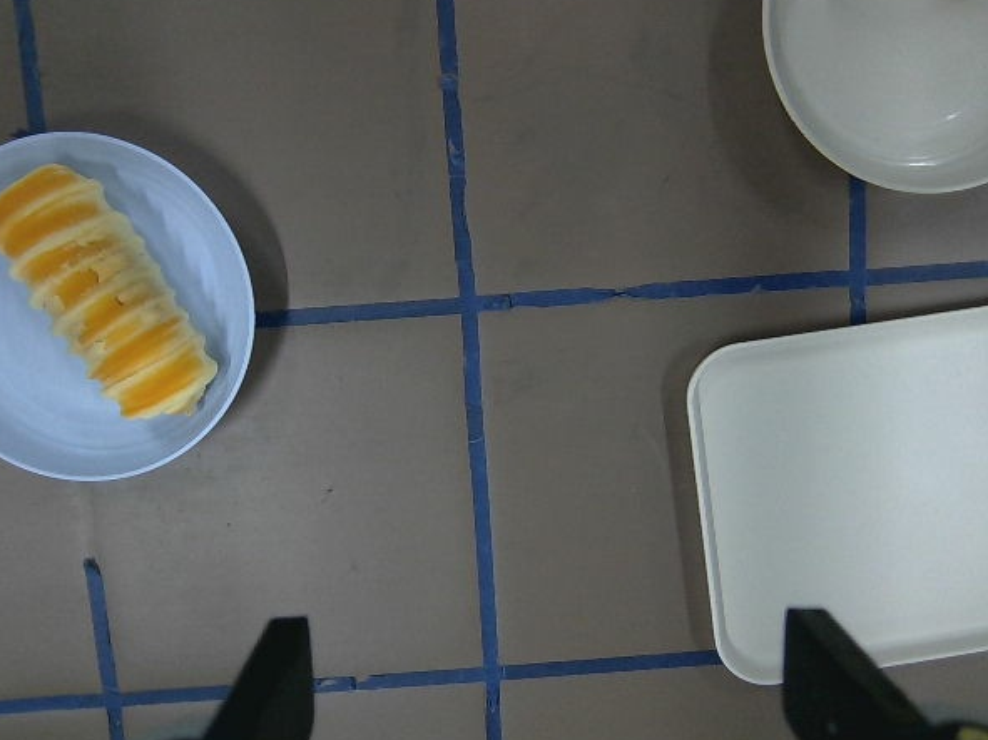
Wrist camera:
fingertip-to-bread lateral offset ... Left 23 centimeters.
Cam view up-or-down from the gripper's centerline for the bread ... Up.
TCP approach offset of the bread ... 27 centimeters.
